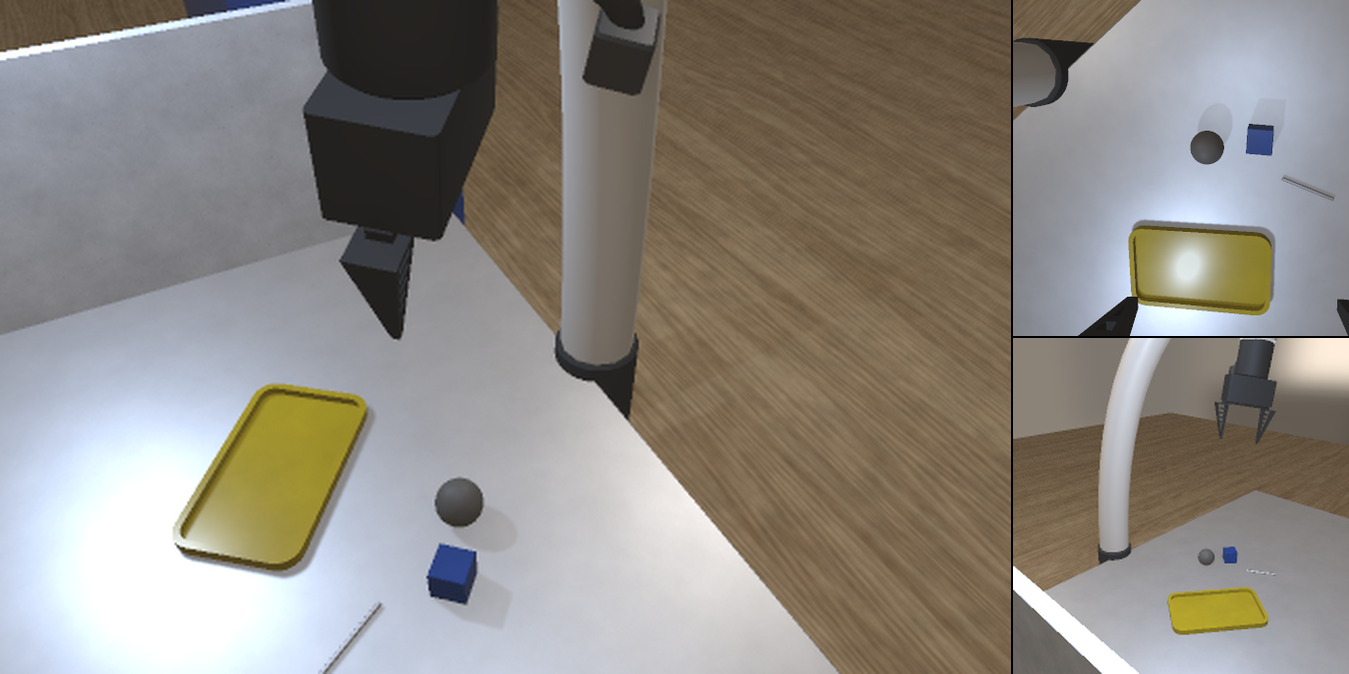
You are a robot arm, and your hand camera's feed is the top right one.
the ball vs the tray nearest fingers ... the ball
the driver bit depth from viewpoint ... 46.0 cm
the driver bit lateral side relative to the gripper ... right
